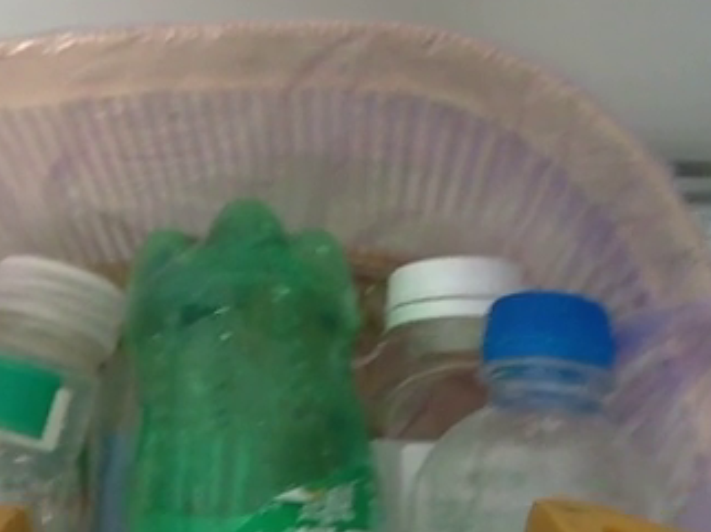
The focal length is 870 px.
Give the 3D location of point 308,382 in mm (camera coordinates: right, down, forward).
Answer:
(-12, 28, 210)

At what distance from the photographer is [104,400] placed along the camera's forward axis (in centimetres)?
24.5

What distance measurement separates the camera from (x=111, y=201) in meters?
0.268

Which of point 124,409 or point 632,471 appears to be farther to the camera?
point 124,409

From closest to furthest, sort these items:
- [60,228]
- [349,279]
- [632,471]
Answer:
[632,471] → [349,279] → [60,228]

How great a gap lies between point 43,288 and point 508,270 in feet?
0.435

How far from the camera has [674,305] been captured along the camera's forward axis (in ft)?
0.672

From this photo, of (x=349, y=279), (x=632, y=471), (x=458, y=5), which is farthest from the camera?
(x=458, y=5)

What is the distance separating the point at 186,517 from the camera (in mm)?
191

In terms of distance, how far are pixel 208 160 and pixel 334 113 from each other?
0.137ft

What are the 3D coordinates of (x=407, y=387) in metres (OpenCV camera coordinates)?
(0.014, 0.033, 0.239)

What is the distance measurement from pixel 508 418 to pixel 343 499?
4.5cm

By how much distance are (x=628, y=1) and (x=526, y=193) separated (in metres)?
0.270

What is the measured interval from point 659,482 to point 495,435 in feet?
0.121

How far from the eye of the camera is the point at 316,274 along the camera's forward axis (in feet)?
0.749

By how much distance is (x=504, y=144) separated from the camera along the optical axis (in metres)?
0.234

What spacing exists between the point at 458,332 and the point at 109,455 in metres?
0.101

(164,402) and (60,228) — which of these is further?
(60,228)

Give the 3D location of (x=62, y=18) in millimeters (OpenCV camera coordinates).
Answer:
(-160, -135, 457)

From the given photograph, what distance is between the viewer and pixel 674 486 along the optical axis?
0.201 meters

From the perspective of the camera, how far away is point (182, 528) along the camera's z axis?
189 millimetres

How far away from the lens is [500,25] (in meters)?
0.477

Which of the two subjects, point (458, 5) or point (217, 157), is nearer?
point (217, 157)
